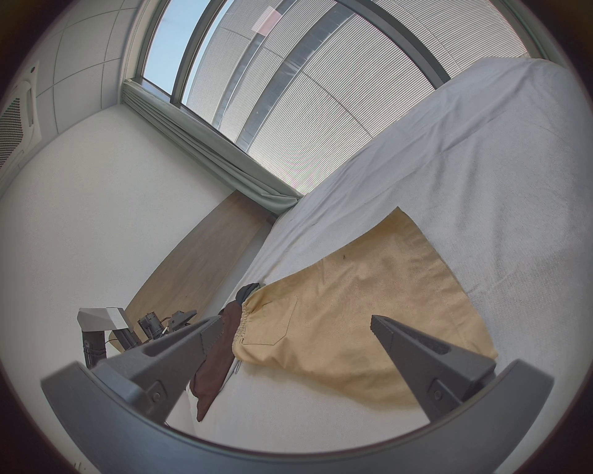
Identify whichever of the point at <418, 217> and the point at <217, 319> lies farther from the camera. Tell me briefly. The point at <418, 217> is further.
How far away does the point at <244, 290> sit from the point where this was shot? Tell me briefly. 0.604 m, roughly.
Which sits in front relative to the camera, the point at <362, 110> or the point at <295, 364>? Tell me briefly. The point at <295, 364>.
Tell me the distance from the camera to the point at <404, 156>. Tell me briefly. It's roughly 0.380 m from the lens.
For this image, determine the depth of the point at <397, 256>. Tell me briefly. Looks like 0.199 m.
